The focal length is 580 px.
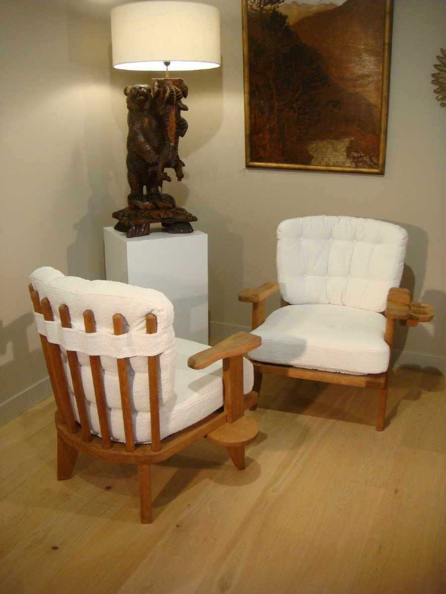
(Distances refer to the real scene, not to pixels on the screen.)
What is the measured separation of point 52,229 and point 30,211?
19 centimetres

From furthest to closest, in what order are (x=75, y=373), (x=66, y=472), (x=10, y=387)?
(x=10, y=387), (x=66, y=472), (x=75, y=373)

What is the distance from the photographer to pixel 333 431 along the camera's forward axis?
2707mm

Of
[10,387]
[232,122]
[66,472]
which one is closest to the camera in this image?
[66,472]

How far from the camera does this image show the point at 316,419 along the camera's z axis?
2812 mm

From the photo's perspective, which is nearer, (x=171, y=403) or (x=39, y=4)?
(x=171, y=403)

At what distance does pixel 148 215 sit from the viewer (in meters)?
3.02

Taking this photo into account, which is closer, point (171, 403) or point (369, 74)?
point (171, 403)

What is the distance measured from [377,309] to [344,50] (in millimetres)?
1348

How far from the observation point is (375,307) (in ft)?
9.75

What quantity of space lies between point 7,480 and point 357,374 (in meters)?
1.55

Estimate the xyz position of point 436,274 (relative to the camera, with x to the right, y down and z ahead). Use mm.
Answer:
(1164, -120, 3168)

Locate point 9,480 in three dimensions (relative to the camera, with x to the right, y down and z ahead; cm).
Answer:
(-86, 74, 234)

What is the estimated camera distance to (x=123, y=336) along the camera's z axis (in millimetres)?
1812

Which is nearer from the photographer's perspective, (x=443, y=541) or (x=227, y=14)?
(x=443, y=541)

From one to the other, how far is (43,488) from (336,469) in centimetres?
119

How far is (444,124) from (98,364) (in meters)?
2.16

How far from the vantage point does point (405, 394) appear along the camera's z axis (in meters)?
3.07

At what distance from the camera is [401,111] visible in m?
3.02

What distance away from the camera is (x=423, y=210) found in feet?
10.2

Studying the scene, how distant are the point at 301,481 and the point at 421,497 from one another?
46cm

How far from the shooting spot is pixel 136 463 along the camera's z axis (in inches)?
80.0

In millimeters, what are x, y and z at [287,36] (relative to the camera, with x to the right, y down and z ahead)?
(345, -1389, 3105)
